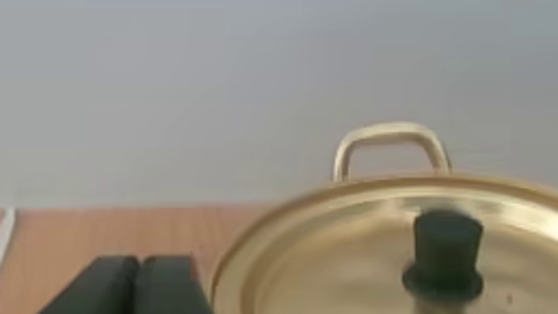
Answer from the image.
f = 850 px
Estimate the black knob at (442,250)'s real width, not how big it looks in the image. 0.021 metres
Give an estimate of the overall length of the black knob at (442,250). 0.031 metres
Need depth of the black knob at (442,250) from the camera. 0.285 metres
